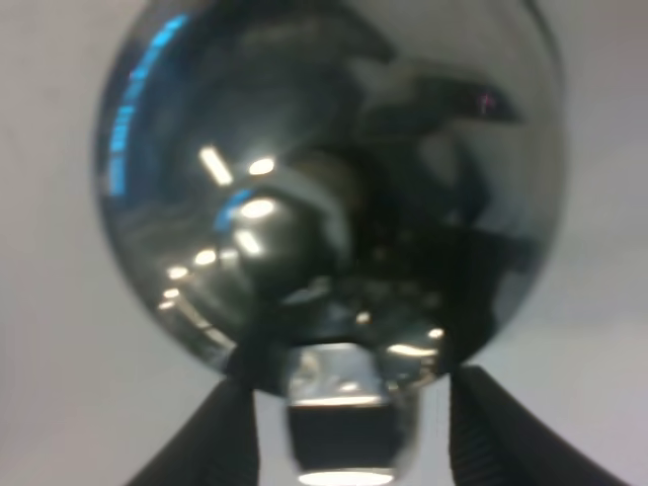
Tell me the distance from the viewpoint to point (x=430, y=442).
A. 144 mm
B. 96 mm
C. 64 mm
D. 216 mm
D
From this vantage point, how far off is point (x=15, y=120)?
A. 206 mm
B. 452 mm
A
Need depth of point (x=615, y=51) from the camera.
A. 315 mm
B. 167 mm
B
